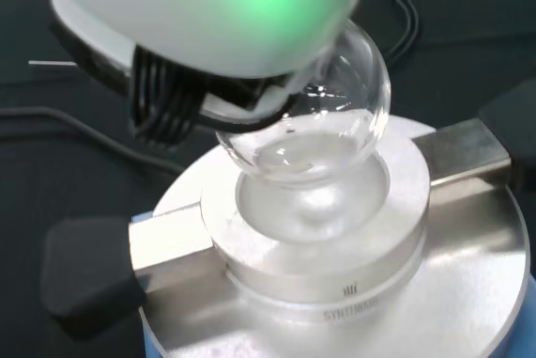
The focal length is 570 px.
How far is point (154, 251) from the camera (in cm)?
19.5
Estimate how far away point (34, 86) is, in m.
0.467
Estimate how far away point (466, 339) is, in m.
0.182
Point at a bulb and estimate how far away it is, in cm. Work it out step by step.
Position in the image: (329, 132)
Opposite edges: (255, 177), (385, 67)
Apparent size = √((385 − 255)² + (177 − 67)²) = 170 px
Physical size ≈ 4.7 cm
Depth = focal length × physical size ÷ apparent size = 570 × 4.7 ÷ 170 = 15.8 cm
